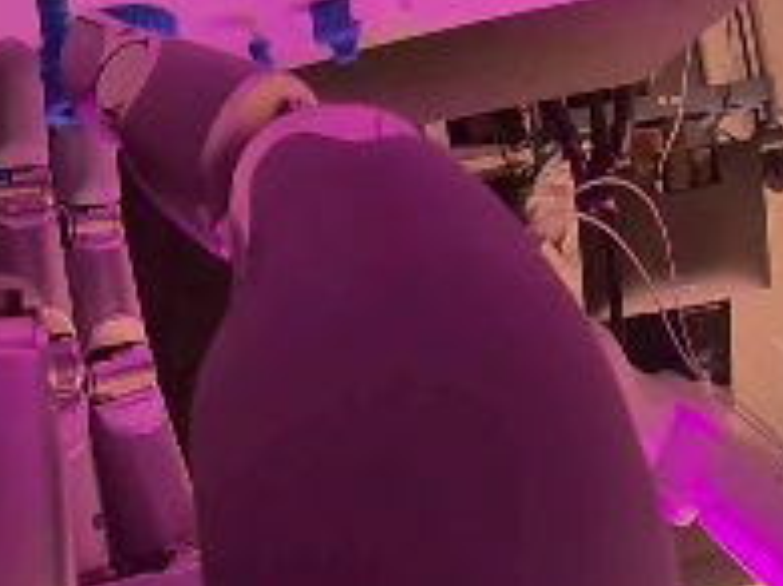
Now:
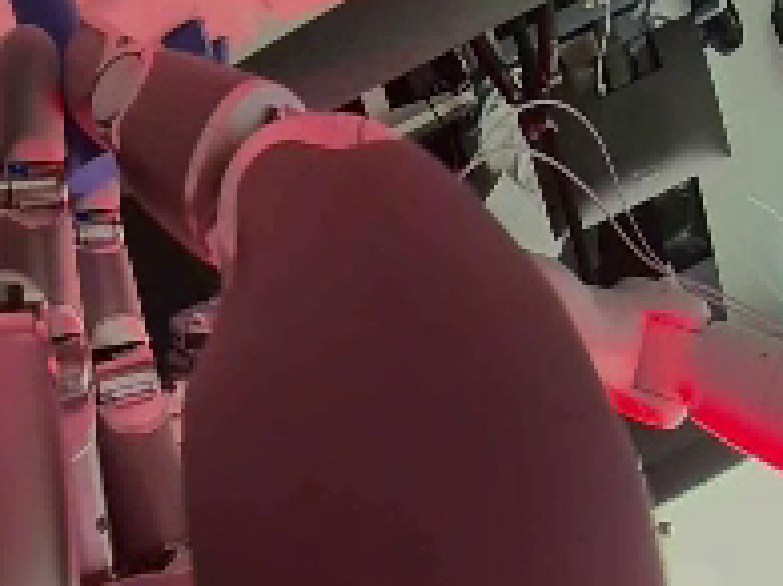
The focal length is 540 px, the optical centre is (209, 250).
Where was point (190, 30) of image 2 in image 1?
[339, 4]
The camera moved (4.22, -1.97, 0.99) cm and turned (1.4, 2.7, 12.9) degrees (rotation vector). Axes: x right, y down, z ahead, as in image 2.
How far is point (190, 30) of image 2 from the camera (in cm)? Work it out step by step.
Match in image 1: (339, 4)
Lens distortion: too large to triangulate
Depth by eye ≈ 26.2 cm
